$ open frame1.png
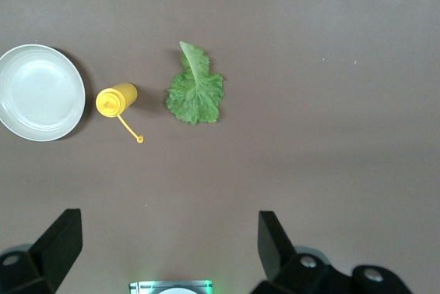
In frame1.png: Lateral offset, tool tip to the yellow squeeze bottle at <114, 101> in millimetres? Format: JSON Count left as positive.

{"left_mm": 111}

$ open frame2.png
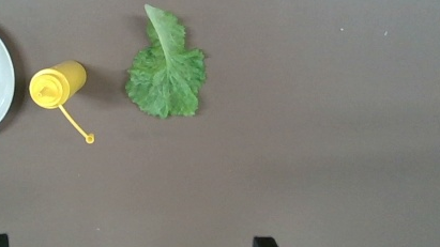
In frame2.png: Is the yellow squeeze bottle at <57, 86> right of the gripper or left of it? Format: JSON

{"estimate": "left"}

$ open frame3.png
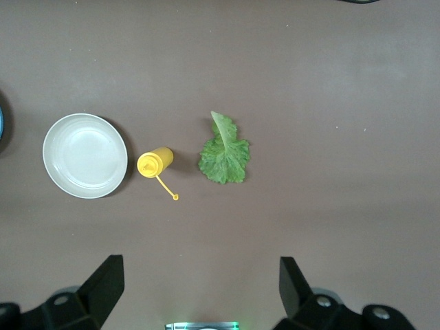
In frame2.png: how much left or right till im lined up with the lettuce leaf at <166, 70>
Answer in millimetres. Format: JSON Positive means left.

{"left_mm": -21}

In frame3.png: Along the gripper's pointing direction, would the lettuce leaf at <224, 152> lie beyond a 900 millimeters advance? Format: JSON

{"estimate": false}

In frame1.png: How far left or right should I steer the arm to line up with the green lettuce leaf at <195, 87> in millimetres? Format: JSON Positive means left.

{"left_mm": -20}

